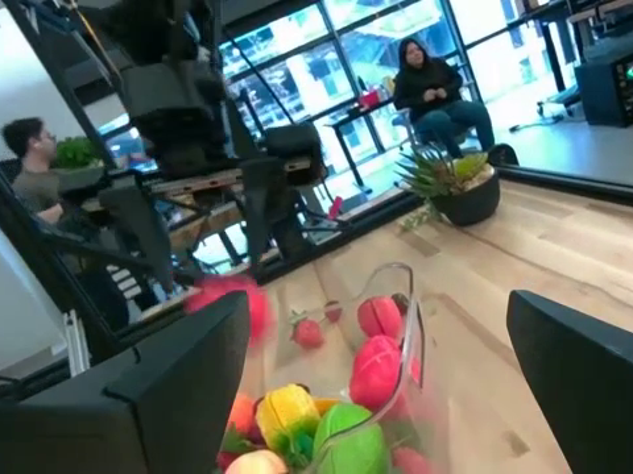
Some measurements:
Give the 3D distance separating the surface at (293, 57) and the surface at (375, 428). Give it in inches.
approximately 153.5 inches
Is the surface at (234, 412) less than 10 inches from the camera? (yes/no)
no
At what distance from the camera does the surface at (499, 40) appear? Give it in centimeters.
approximately 381.5 centimeters
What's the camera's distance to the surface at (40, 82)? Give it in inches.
approximately 149.8 inches
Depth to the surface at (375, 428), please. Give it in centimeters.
approximately 21.9 centimeters
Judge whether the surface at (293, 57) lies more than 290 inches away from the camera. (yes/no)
no
